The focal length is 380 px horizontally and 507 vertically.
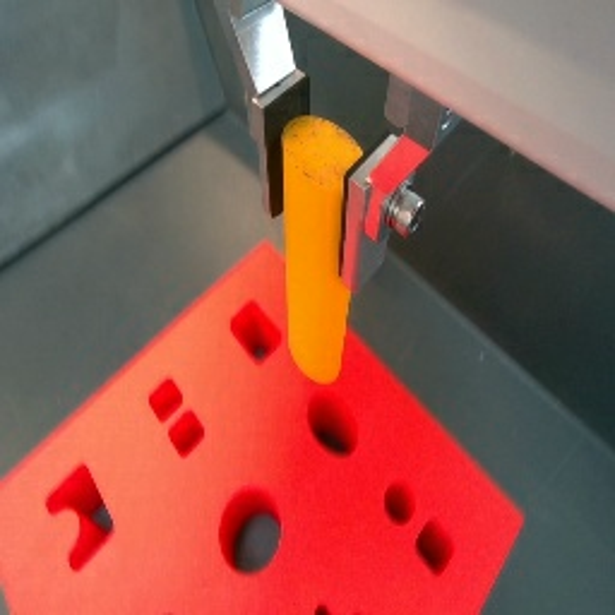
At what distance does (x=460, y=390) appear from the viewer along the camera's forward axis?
0.983ft

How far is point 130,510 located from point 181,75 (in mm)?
371

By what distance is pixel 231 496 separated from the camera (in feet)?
0.720

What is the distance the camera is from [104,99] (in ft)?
1.318

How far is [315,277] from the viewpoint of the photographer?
0.150 m

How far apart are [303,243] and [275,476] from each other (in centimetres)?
12.7

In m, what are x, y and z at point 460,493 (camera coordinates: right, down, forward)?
(0.094, 0.082, 0.219)

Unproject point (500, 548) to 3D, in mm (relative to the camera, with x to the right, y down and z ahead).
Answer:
(111, 101, 206)

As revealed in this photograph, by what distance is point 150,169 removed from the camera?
0.422 meters

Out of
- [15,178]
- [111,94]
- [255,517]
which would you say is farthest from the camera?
[111,94]

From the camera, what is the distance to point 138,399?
0.247m

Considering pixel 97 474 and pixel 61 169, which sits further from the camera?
pixel 61 169

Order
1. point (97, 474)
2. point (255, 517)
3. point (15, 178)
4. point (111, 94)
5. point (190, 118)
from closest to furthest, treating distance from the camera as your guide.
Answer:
point (97, 474) → point (255, 517) → point (15, 178) → point (111, 94) → point (190, 118)

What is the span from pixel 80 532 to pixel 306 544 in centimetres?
13.0

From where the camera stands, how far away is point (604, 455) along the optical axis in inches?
10.85

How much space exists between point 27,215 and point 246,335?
10.08 inches

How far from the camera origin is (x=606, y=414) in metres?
0.270

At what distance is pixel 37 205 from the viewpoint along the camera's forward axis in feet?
1.223

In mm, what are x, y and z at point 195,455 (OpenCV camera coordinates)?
(-65, 68, 230)

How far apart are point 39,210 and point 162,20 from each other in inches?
8.26

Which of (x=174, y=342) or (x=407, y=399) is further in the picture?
(x=174, y=342)

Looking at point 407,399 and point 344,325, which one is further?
point 407,399

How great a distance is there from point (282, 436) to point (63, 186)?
0.317 meters
